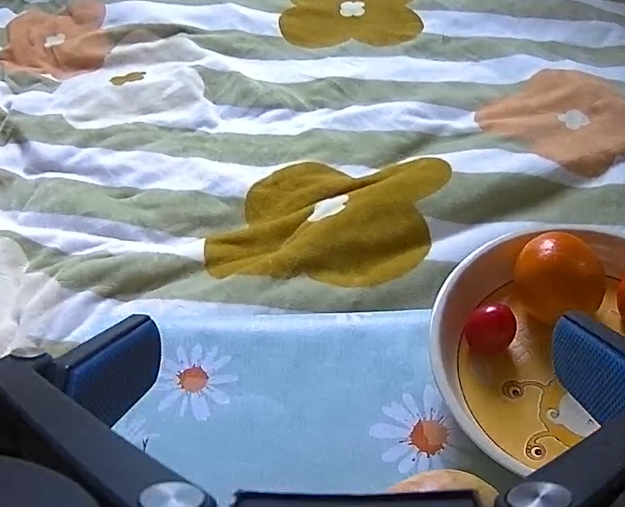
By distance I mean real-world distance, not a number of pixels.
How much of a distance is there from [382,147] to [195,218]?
270mm

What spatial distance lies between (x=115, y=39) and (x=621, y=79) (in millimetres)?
907

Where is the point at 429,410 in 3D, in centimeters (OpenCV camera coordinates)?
(6.7, 9.3, 35.4)

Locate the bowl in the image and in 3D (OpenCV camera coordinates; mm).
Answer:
(450,308), at (83, 34, 373)

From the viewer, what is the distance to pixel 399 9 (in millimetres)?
1076

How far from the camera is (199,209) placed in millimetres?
771

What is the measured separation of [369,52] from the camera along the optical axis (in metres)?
1.00

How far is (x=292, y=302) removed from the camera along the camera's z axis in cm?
63.5

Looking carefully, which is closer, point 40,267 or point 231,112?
point 40,267

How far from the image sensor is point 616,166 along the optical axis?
0.77 meters

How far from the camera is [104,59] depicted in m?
1.04

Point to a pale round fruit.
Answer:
(435,479)

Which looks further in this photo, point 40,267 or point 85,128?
point 85,128

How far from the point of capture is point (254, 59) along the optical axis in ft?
3.30

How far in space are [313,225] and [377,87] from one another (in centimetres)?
32.9

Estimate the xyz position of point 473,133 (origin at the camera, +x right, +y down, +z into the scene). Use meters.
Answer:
(0.226, -0.167, 0.844)

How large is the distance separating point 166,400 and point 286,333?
89 millimetres

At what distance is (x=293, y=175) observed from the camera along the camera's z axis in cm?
80.4
